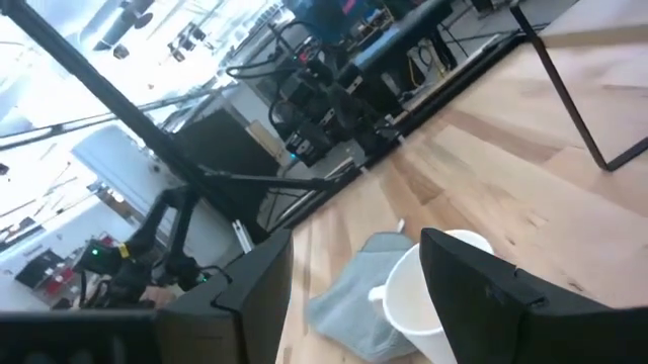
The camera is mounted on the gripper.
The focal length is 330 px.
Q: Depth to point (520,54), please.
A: 64.5cm
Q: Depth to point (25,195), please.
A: 352.3cm
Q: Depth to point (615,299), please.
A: 22.4cm
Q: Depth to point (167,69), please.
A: 365.7cm
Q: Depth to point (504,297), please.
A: 6.3cm
